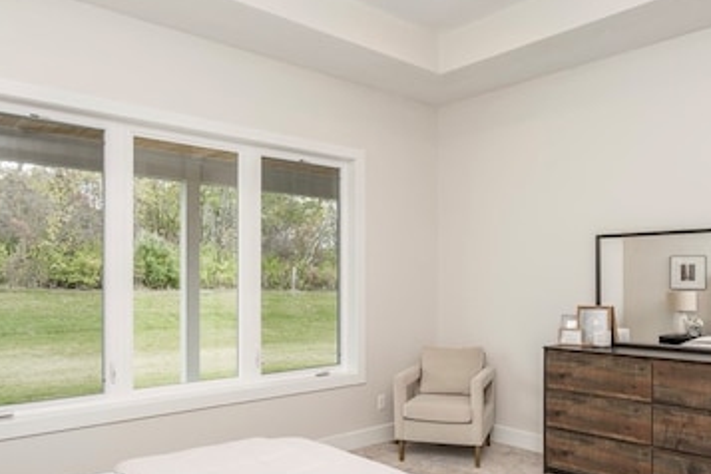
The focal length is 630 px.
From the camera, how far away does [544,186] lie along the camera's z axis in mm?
4502

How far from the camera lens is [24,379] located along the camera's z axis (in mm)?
3419

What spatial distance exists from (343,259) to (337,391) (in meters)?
0.97

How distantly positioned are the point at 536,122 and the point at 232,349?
268cm

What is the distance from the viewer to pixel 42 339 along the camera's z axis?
3492 millimetres

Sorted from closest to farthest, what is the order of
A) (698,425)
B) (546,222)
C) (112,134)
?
(698,425) → (112,134) → (546,222)

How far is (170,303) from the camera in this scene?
394 cm

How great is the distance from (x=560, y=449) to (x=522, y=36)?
2.62m

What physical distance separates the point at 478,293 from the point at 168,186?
7.98ft

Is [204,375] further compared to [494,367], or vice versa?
[494,367]

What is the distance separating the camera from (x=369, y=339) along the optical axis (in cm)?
468

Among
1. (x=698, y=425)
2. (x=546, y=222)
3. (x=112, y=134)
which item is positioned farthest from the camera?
(x=546, y=222)

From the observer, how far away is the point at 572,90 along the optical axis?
4.34 meters

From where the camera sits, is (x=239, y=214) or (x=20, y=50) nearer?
(x=20, y=50)

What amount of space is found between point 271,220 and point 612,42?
2.51m

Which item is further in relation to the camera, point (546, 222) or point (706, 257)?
point (546, 222)

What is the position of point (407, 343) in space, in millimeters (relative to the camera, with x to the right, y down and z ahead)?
(422, 854, 4965)

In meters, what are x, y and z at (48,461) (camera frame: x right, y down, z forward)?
(-1.55, 1.15, 3.32)

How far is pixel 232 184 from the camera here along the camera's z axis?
13.9 ft

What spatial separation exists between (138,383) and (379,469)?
202 centimetres

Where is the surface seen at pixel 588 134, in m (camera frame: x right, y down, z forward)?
(1.61, -0.70, 4.24)

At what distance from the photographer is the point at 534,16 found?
154 inches

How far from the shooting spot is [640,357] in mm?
3439
